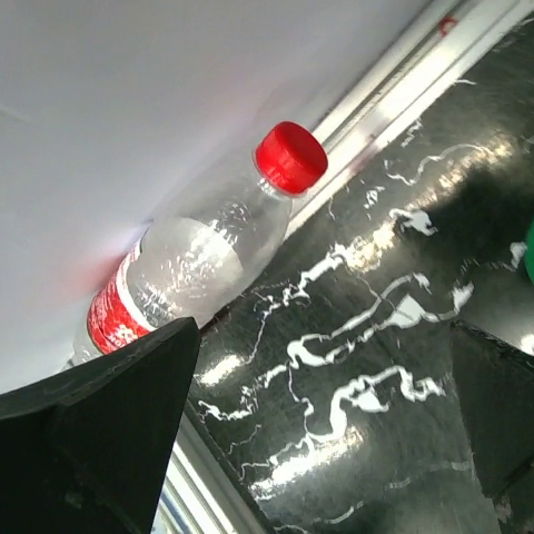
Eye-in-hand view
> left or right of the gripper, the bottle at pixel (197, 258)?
left
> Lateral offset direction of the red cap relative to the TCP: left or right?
left
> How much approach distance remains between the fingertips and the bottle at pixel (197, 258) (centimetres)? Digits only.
7.1
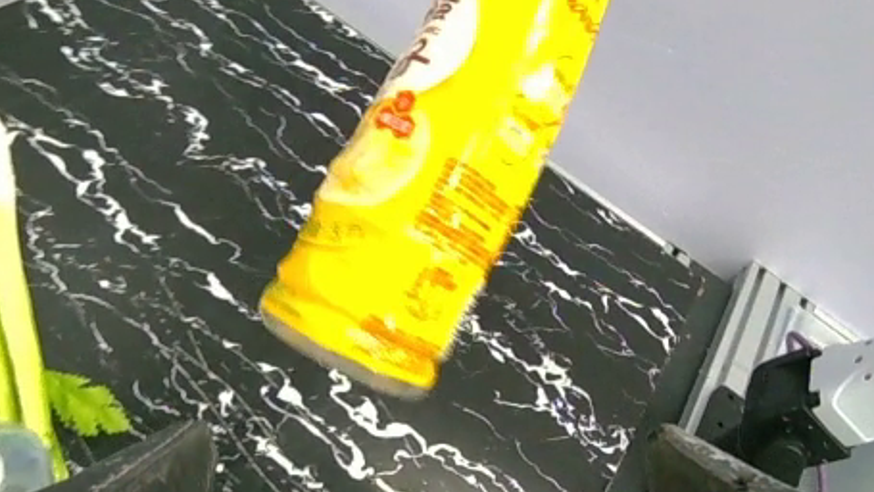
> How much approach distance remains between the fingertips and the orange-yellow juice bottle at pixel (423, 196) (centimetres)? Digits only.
10.1
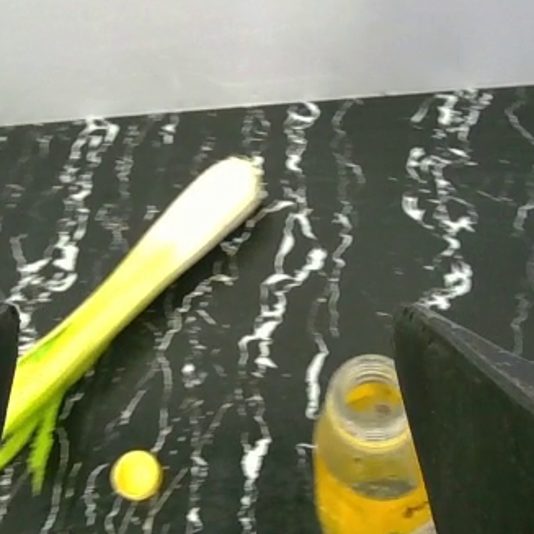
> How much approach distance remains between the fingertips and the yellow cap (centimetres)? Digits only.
7.6
